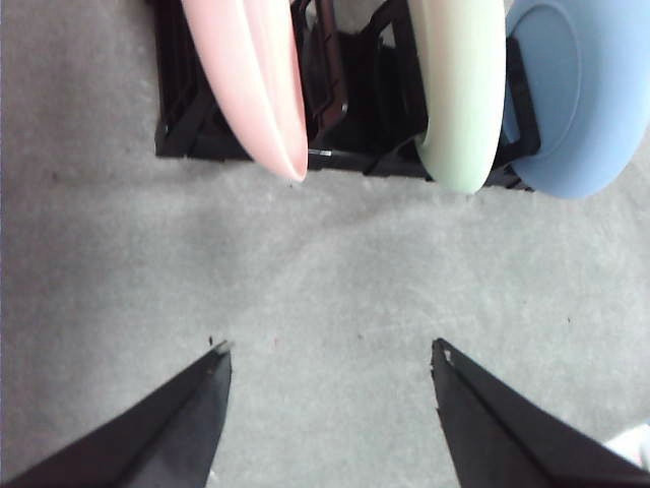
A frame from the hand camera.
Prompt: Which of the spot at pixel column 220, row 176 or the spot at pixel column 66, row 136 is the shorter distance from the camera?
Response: the spot at pixel column 66, row 136

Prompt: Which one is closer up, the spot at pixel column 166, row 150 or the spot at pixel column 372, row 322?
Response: the spot at pixel column 166, row 150

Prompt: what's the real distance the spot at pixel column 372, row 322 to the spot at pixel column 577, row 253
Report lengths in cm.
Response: 31.5 centimetres

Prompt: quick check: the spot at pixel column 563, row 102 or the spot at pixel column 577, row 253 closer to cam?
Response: the spot at pixel column 563, row 102

